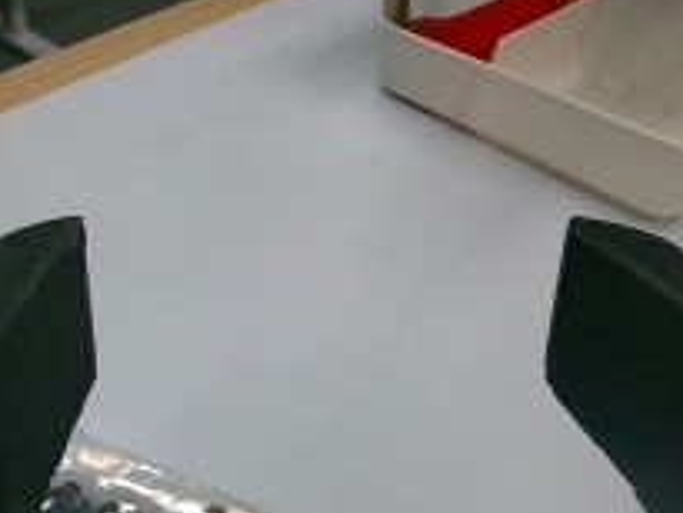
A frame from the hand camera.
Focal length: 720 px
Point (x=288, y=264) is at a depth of 361 mm.
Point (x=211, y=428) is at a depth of 281 mm.
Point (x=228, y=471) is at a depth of 265 mm.
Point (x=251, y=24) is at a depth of 559 mm.
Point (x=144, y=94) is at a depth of 464 mm.
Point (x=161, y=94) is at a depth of 467 mm.
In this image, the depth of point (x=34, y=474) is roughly 80 mm.
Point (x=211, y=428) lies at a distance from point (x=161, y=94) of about 263 mm.
